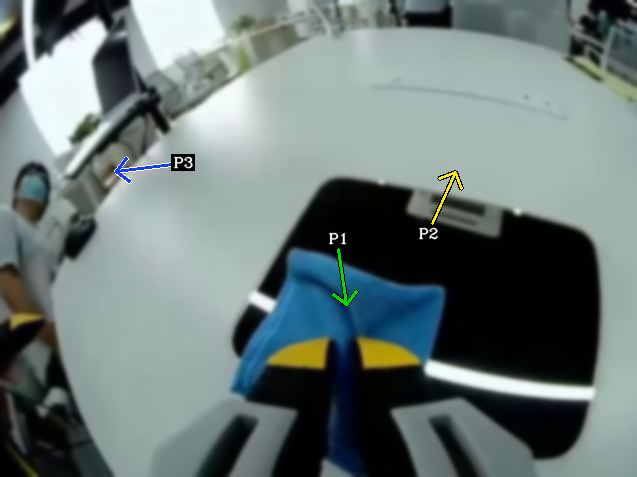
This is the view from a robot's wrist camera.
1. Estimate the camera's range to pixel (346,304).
0.122 meters.
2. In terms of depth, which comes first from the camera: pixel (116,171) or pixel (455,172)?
Pixel (455,172).
